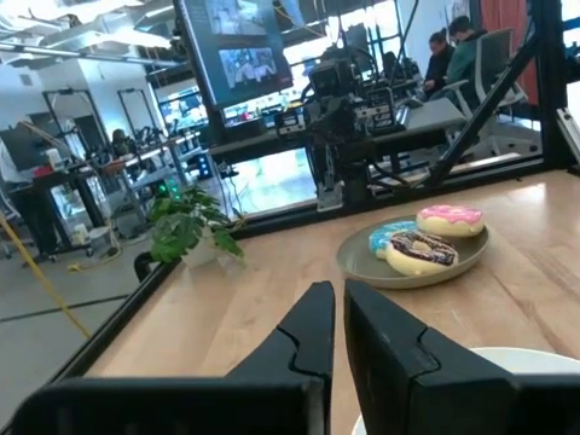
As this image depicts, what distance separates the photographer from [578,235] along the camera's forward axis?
45.1cm

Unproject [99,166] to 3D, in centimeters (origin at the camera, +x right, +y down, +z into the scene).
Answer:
(-201.6, -54.3, 417.5)

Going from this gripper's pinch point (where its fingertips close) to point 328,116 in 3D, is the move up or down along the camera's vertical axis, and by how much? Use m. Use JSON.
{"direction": "up", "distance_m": 0.163}

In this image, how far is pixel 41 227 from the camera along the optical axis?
3.957 metres

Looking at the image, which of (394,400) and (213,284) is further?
(213,284)

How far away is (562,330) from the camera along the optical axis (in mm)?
317

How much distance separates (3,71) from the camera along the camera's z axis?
4.400 meters

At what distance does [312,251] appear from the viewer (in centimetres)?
61.9

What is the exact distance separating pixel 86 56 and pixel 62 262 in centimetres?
238.7

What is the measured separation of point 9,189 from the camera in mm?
3954

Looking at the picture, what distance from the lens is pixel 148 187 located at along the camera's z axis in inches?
171.75

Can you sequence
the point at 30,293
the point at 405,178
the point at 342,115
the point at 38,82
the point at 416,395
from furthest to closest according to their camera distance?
the point at 38,82 → the point at 30,293 → the point at 405,178 → the point at 342,115 → the point at 416,395

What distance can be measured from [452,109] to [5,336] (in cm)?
305.0

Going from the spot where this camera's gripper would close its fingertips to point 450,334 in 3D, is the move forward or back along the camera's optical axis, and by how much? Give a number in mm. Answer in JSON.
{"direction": "forward", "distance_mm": 243}

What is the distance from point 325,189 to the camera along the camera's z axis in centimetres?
77.4

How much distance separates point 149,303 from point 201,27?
0.844m

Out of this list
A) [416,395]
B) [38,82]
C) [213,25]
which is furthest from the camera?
[38,82]

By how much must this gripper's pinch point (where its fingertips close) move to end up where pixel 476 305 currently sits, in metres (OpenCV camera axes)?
(0.173, 0.067, 0.272)

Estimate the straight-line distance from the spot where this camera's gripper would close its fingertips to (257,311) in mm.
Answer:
396

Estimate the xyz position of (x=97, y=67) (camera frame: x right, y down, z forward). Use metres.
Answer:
(-2.362, -1.844, 4.829)

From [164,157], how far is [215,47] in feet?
11.951

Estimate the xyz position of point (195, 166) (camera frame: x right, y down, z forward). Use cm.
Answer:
(-113.3, -61.3, 471.5)

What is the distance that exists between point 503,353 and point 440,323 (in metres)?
0.080

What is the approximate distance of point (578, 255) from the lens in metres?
0.412

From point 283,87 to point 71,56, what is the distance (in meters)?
4.021

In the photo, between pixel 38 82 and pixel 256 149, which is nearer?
pixel 256 149

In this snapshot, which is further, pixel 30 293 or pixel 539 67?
pixel 30 293
